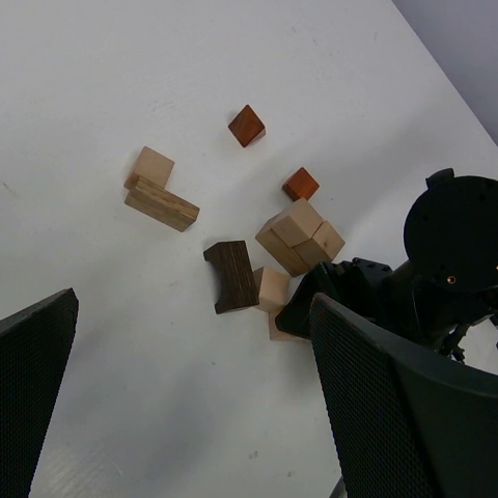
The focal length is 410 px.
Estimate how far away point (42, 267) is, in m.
0.311
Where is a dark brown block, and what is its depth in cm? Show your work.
Position in the image: (227, 256)
Edge pixels: (222, 241), (238, 308)
Apparent size = √((238 − 222)² + (308 − 241)²) = 69 px
Actual size ≈ 5.9 cm
Distance from the camera = focal length × actual size ÷ apparent size = 410 × 5.9 ÷ 69 = 35.1 cm
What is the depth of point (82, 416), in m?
0.293
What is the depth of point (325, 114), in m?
0.523
